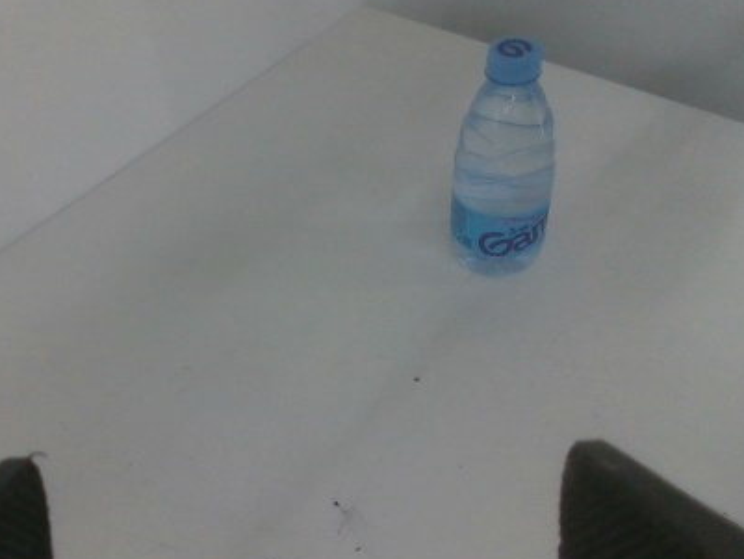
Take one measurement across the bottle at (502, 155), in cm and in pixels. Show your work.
Physical span ≈ 6.1 cm
Edge pixels: (454, 153), (554, 158)
Span in the image = sqrt((554 - 454)^2 + (158 - 153)^2) = 100 px
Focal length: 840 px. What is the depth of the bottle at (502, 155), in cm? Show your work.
Depth = focal length * physical span / span in the image = 840 * 6.1 / 100 = 51.2 cm
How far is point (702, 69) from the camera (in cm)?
82.3
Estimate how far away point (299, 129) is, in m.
0.75
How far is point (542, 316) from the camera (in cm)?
55.9
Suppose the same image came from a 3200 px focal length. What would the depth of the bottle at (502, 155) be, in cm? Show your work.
Depth = focal length * physical span / span in the image = 3200 * 6.1 / 100 = 195.2 cm
